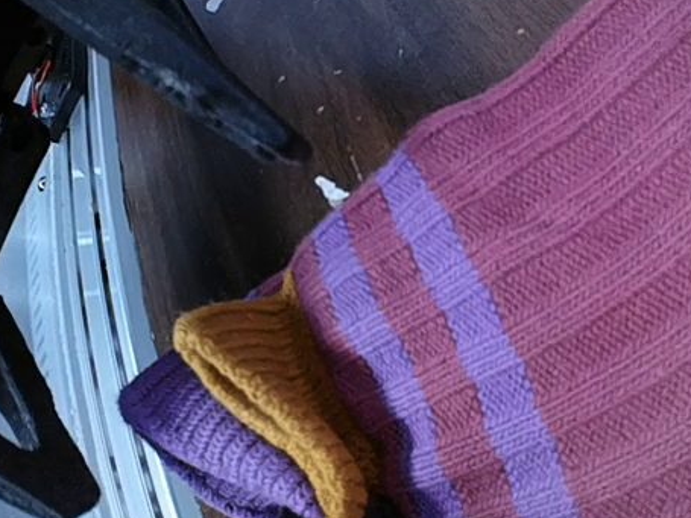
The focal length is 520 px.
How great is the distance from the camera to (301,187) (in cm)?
12.4

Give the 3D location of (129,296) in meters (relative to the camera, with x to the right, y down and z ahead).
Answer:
(-0.083, 0.015, 0.187)

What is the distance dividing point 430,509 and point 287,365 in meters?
0.04

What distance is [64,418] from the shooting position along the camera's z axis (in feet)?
0.72

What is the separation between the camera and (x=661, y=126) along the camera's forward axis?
6.1 centimetres

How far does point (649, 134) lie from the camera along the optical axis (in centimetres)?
6.2

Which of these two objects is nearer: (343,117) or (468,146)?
(468,146)

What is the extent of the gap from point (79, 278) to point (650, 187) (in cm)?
23.4

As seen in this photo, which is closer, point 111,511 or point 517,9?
point 517,9

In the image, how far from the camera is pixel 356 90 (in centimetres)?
11.5

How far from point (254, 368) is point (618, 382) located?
57 mm

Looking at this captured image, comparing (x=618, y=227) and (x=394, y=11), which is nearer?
(x=618, y=227)

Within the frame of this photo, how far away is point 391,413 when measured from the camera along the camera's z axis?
8.5 centimetres

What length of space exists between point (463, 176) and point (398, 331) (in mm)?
28

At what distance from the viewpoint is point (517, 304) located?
0.07m

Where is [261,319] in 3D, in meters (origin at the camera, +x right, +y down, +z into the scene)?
(-0.015, 0.011, 0.094)

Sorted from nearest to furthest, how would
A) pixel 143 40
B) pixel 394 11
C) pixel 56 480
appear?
pixel 143 40
pixel 56 480
pixel 394 11

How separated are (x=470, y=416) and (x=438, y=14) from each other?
8.0cm

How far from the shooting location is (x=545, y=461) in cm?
6.8

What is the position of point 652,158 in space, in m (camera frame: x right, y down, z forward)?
(0.043, -0.014, 0.062)

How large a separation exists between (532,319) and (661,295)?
19mm

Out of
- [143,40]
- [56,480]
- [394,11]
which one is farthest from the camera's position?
[394,11]

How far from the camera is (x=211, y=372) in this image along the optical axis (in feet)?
0.28
